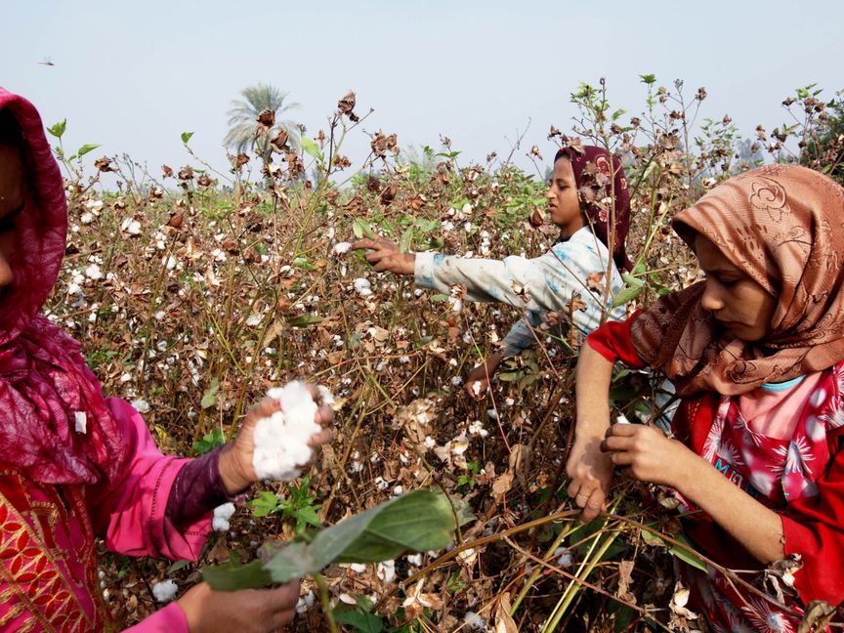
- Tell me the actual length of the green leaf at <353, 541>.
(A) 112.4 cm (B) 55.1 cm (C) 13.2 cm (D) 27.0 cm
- D
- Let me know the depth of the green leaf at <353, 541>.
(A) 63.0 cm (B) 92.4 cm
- B
